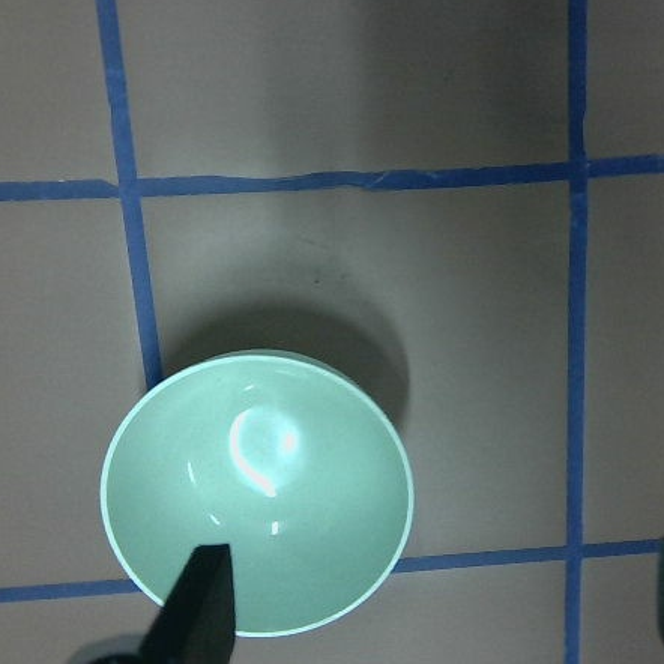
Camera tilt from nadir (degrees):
15
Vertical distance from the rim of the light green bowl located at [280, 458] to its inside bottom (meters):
0.06
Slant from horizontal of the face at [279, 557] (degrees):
54
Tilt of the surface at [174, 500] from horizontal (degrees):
65
